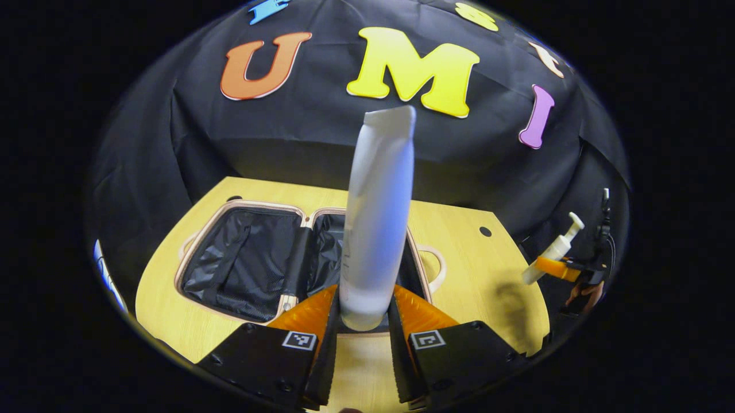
1. Measured from the camera, is the point at column 380, row 224 farther than the point at column 233, row 139? (yes/no)
No
2. How far does the point at column 297, row 217 sit from the point at column 480, row 290, in mm? A rough figure will do.
474 mm
3. How far does the point at column 480, row 290 lie from the point of view of this shot, in mm? A rough figure will do.
334 mm
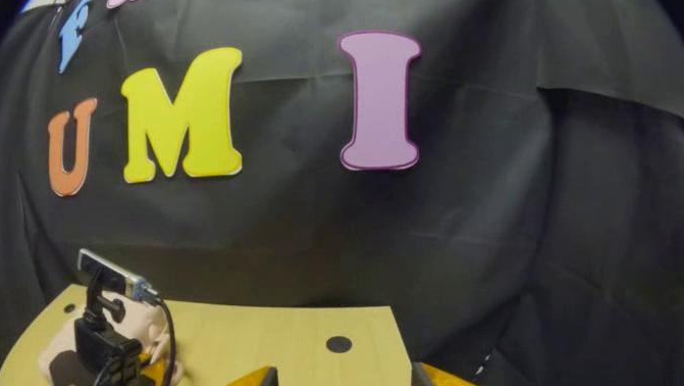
4. How far does the point at column 308, row 222 sit from the point at column 434, row 294, in mm? A rough figure will do.
378 mm
5. How far does the point at column 124, row 215 lie from the point of view of this shot, in mm? A rough figure will do.
689 mm
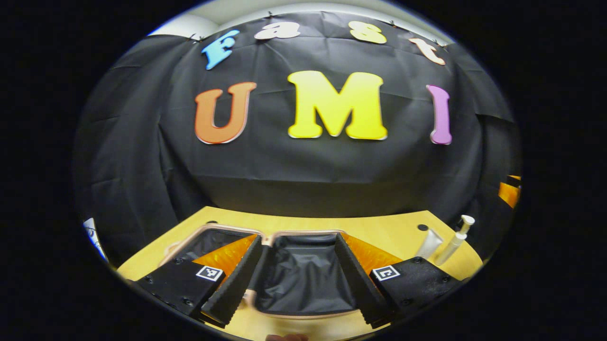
6. How far does the point at column 220, row 96 sit from the point at column 335, row 77, in mm? A rough figure will do.
464 mm
7. How far does the point at column 363, row 197 lie from the point of view of this shot, in mm? A rough figure will do.
507 mm
